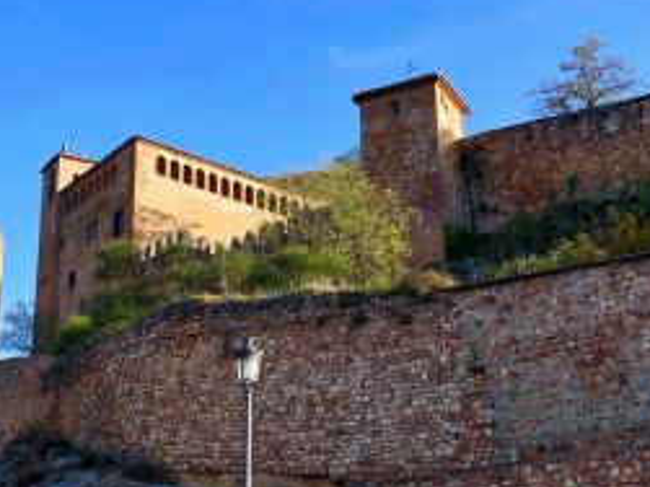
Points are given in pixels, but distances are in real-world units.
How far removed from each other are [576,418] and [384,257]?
1016 centimetres

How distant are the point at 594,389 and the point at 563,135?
47.8 ft

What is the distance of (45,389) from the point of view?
2928 cm

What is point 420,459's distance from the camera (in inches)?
833

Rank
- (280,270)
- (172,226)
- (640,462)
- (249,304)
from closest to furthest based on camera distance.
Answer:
(640,462)
(249,304)
(280,270)
(172,226)

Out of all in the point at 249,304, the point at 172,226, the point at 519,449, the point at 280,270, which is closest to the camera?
the point at 519,449

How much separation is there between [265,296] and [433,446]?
6.25 metres

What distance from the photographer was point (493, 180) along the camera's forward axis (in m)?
33.9

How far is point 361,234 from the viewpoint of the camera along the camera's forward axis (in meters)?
29.8

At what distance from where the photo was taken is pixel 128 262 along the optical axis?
1418 inches

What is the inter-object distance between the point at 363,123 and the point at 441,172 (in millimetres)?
3309

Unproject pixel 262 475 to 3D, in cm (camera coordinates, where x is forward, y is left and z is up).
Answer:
(2214, 136, -512)

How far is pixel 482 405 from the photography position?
69.7ft

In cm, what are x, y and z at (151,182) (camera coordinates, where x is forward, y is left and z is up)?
(3852, 664, 234)

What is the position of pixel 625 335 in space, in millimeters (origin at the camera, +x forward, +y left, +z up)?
(20500, -5698, -1806)

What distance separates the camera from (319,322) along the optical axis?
76.2 ft

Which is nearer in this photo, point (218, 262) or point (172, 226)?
point (218, 262)

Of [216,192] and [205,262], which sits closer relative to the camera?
[205,262]

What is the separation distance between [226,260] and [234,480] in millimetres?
10849

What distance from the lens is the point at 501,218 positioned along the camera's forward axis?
110 ft

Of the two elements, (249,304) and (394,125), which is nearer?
(249,304)

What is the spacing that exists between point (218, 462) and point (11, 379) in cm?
1096

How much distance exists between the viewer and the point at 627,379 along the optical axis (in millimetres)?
20234
